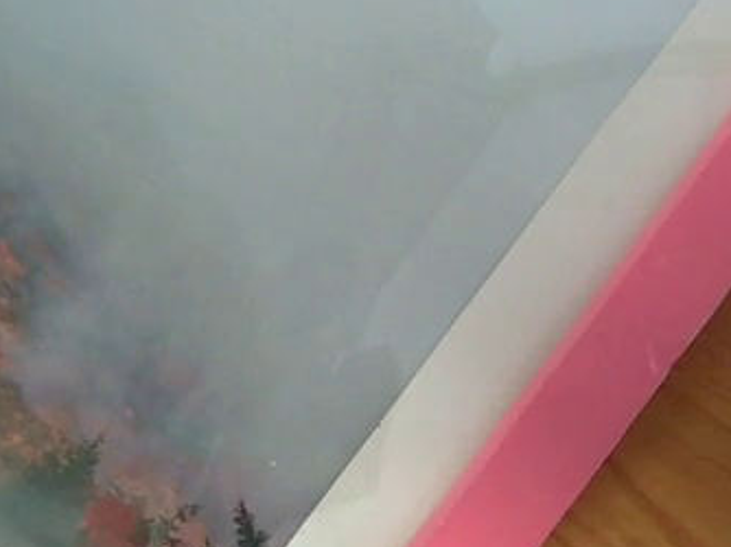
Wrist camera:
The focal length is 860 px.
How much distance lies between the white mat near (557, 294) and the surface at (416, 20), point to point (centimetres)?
7 cm
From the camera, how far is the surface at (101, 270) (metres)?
0.21 m
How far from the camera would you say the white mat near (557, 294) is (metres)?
0.19 m
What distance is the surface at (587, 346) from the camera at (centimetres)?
19 cm
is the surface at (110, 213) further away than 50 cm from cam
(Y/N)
N
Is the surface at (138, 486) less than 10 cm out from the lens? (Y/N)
N
